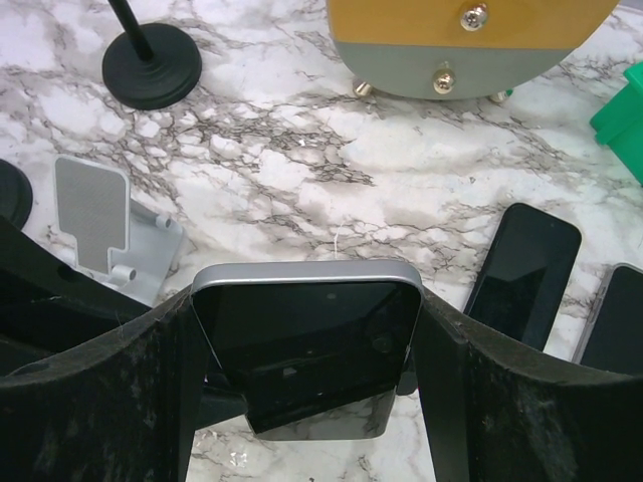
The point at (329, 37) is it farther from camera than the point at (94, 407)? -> Yes.
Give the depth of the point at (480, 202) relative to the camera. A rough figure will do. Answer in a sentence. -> The point at (480, 202) lies at roughly 406 millimetres from the camera.
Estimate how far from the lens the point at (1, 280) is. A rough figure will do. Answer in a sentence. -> The point at (1, 280) appears at a camera distance of 134 millimetres.
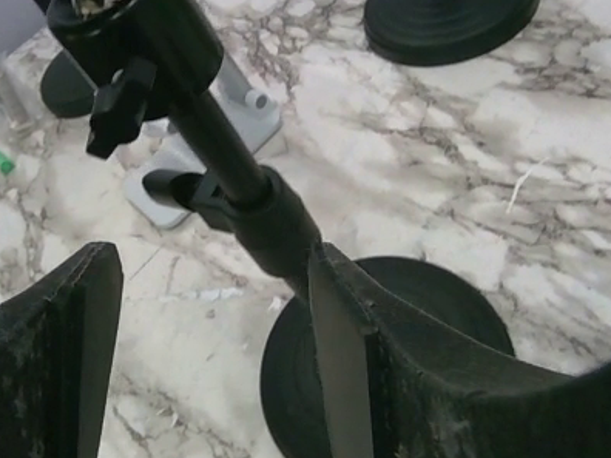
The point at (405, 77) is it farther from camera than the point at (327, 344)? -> Yes.
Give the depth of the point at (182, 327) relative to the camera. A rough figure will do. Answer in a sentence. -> The point at (182, 327) lies at roughly 334 millimetres from the camera.
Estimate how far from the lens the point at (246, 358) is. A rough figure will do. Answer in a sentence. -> The point at (246, 358) appears at a camera distance of 311 millimetres.
